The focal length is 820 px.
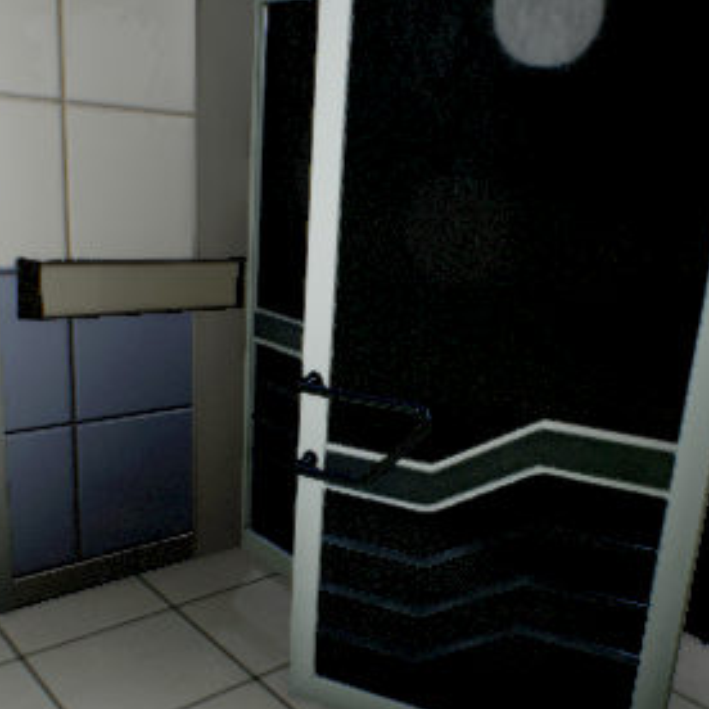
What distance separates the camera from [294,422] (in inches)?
117

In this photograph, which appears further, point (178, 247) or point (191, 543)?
point (191, 543)

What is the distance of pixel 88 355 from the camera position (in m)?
2.76

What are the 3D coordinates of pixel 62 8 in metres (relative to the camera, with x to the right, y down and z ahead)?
(-0.83, -0.98, 2.50)

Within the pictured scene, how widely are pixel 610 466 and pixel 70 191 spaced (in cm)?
181

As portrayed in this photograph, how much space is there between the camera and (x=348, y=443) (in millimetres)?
2142

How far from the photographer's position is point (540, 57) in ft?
5.82

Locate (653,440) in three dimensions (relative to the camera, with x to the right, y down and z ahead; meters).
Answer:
(0.67, 0.20, 1.79)

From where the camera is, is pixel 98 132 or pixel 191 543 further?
pixel 191 543

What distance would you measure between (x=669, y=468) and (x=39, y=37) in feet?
6.85

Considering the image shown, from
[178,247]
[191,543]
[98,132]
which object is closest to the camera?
[98,132]

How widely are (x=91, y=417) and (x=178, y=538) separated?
61 centimetres

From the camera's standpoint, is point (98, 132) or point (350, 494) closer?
point (350, 494)

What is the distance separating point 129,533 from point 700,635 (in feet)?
6.73

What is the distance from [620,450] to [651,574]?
0.31 meters

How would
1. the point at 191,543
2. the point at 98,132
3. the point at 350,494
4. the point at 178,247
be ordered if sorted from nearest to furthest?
the point at 350,494 < the point at 98,132 < the point at 178,247 < the point at 191,543

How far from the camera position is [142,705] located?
7.54 feet

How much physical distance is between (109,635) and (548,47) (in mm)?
2138

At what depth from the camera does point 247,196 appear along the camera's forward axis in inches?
117

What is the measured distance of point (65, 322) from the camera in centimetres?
269

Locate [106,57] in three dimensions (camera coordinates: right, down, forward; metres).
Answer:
(-0.74, -0.89, 2.61)

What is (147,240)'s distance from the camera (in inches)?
111

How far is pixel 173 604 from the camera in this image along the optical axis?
283 cm
